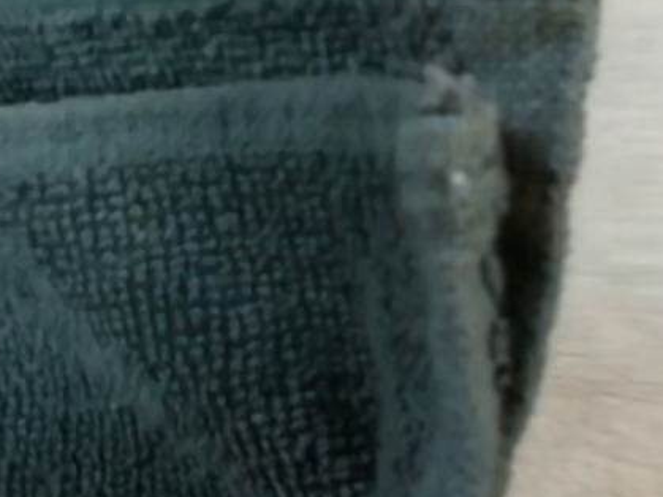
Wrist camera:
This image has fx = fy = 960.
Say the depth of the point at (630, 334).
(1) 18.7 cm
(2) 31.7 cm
(1) 18.7 cm
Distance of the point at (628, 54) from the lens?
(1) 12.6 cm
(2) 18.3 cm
(2) 18.3 cm
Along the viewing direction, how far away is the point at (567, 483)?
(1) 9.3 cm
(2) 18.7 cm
(2) 18.7 cm
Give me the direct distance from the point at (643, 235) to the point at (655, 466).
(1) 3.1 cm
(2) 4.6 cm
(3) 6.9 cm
(2) 4.6 cm
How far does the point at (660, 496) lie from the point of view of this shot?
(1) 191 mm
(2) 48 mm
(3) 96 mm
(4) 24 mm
(1) 191 mm
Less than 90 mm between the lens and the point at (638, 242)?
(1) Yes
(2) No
(2) No
